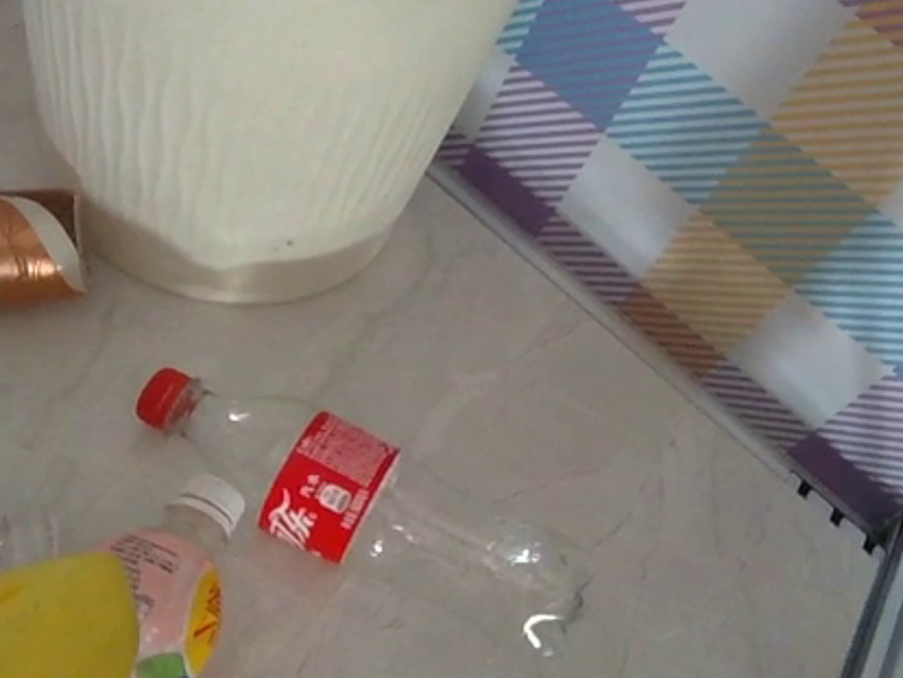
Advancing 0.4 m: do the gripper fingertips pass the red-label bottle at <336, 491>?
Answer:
yes
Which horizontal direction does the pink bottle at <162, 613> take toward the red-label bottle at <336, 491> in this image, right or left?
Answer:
right
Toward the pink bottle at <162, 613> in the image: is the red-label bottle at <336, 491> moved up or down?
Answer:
down
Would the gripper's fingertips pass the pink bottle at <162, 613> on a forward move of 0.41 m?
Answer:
yes
